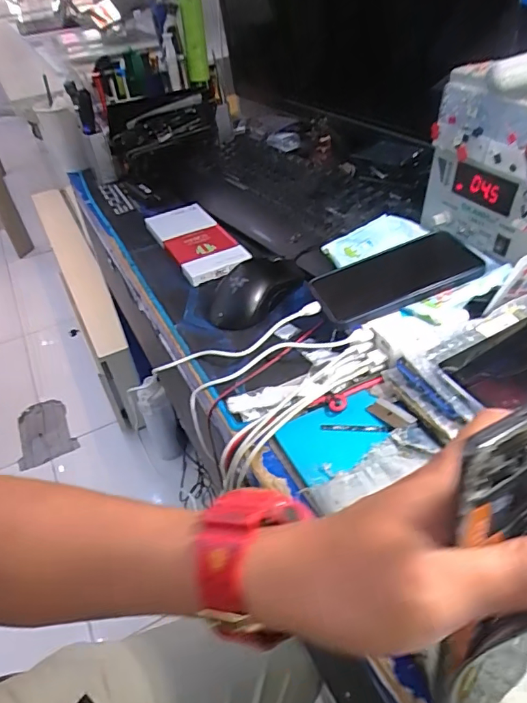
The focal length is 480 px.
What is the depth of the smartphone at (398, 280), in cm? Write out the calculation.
Edge pixels: (322, 308), (470, 249)
True span across the view ≈ 15.9 cm
Span in pixels = √((470 - 322)² + (308 - 249)²) = 159 px
Depth = focal length × true span / span in pixels = 480 × 15.9 / 159 = 48.0 cm
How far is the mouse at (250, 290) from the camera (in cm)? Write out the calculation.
Edge pixels: (215, 327), (287, 260)
True span across the view ≈ 11.2 cm
Span in pixels = √((287 - 215)² + (327 - 260)²) = 98 px
Depth = focal length × true span / span in pixels = 480 × 11.2 / 98 = 54.9 cm
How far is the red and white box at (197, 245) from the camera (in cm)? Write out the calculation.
Edge pixels: (173, 210), (225, 275)
True span across the view ≈ 11.4 cm
Span in pixels = √((225 - 173)² + (275 - 210)²) = 83 px
Depth = focal length × true span / span in pixels = 480 × 11.4 / 83 = 65.9 cm
